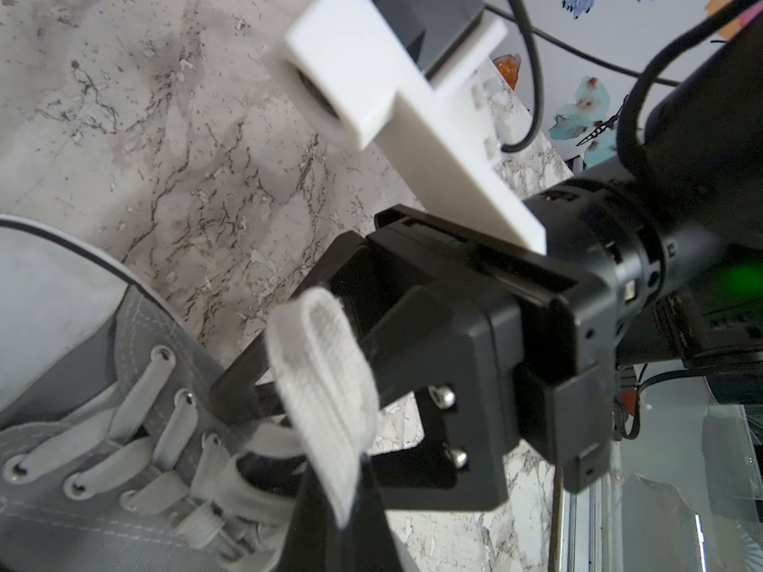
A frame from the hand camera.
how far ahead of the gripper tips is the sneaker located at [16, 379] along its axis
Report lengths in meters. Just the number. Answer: 0.018
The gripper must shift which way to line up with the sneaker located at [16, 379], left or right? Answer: left
